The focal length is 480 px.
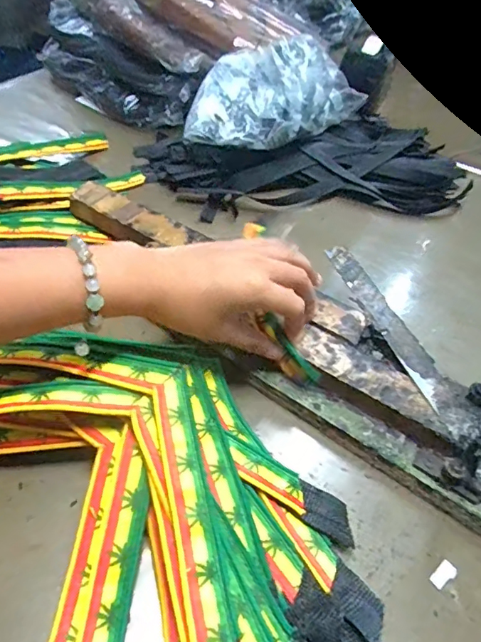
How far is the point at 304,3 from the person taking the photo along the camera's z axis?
0.866 m

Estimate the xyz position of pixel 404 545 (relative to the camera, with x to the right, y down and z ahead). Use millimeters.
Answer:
(114, 156, 335)

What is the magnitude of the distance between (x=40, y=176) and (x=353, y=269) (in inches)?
14.48

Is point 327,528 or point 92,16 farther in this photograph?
point 92,16

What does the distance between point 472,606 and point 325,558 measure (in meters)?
0.100

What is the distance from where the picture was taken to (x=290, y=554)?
308mm

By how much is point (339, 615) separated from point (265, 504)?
0.076m

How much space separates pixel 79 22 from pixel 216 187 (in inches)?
13.85

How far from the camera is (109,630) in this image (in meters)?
0.276

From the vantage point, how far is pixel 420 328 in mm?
472

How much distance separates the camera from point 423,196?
0.635 metres

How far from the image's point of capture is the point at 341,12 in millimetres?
1009

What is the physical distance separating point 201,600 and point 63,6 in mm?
805

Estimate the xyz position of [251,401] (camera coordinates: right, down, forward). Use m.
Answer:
(0.009, 0.065, 0.394)

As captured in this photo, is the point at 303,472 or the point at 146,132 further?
the point at 146,132

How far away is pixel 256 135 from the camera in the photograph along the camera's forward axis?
57.4 cm

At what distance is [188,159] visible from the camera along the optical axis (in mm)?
589

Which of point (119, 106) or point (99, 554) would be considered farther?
point (119, 106)

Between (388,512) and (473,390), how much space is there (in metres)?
0.123

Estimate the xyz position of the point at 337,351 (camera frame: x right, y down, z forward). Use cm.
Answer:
(7.9, 2.5, 39.4)

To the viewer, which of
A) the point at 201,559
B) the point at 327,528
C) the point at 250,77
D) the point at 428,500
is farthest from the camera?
the point at 250,77

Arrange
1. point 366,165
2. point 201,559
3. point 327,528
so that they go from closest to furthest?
point 201,559 → point 327,528 → point 366,165

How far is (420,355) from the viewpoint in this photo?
1.297 ft
